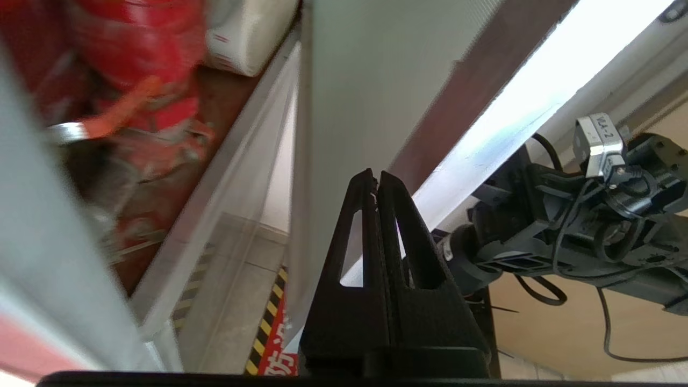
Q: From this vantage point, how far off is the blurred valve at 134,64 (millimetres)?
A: 299 mm.
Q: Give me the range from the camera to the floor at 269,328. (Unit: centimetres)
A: It's about 137 cm away.
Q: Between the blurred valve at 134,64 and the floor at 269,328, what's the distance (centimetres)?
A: Best guess: 125 cm.
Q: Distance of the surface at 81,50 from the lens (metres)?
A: The depth is 0.29 m.
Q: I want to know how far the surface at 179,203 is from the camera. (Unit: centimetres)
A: Close to 42 cm.
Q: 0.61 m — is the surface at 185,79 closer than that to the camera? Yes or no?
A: Yes.
